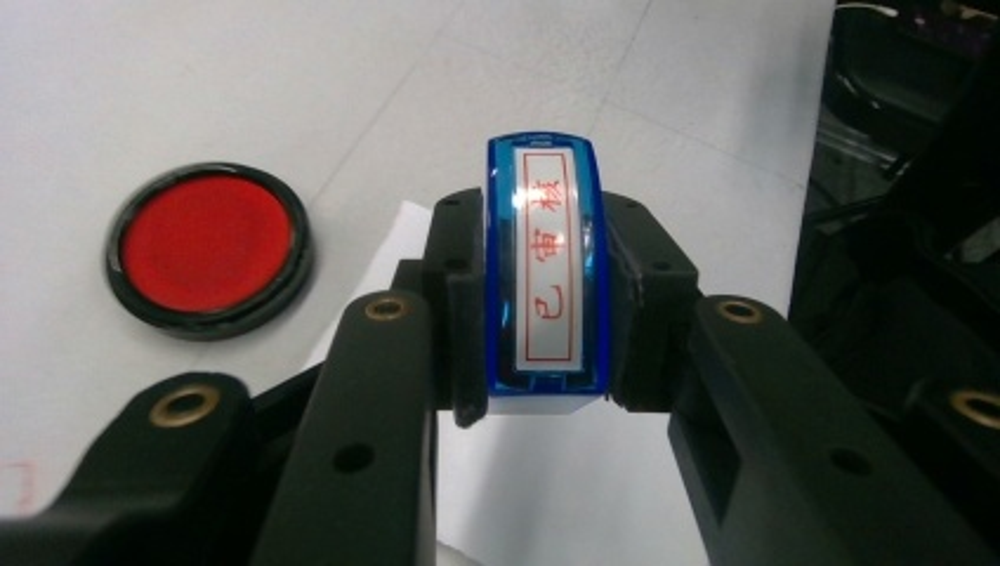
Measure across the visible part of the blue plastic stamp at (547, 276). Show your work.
Real size ~ 5.4 cm
Edges: (547, 133), (547, 395)
Size in the image = 395 - 133 = 262 px
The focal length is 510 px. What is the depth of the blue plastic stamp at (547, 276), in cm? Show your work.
Depth = focal length * real size / size in the image = 510 * 5.4 / 262 = 10.5 cm
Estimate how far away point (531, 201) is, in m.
0.099
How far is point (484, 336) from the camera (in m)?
0.090
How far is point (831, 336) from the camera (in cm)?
26.6
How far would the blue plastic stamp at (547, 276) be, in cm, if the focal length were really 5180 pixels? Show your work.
Depth = focal length * real size / size in the image = 5180 * 5.4 / 262 = 106.8 cm
